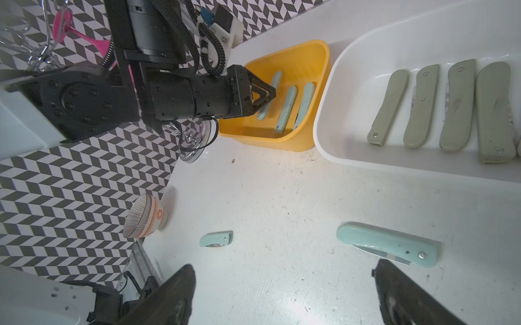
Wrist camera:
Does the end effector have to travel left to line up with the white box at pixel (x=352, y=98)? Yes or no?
No
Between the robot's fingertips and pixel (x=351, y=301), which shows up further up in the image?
The robot's fingertips
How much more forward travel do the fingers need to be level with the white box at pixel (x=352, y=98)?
24.4 cm
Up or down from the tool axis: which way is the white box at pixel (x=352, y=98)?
Up
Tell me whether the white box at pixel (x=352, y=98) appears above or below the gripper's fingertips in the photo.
Above
